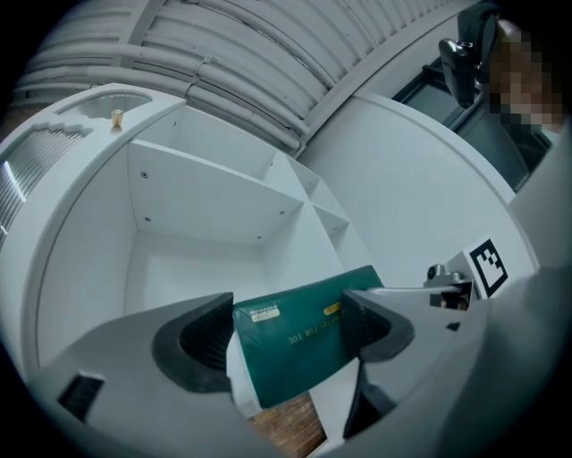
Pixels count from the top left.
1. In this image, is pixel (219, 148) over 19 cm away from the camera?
Yes
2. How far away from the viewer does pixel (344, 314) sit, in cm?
7.5 cm from the camera.
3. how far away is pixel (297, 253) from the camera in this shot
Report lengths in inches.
It's roughly 14.2 in from the lens.
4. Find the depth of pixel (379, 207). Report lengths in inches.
It's roughly 30.4 in from the lens.
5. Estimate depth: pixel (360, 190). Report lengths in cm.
Somewhere near 88.8 cm.
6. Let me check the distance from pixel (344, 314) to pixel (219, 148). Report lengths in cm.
About 61.3 cm.
